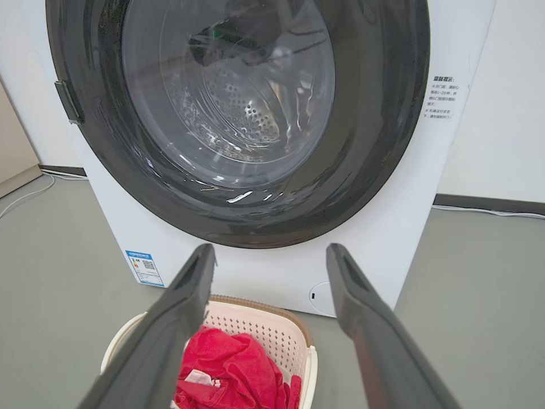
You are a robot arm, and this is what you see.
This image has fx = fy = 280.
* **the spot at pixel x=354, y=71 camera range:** 35 centimeters
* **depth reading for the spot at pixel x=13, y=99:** 128 centimeters
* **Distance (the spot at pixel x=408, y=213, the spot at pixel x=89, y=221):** 113 centimeters
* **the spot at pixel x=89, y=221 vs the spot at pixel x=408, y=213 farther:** The spot at pixel x=89, y=221
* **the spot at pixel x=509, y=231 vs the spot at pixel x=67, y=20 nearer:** The spot at pixel x=67, y=20
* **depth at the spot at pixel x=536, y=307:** 67 centimeters
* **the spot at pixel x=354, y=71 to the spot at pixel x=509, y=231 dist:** 95 centimeters
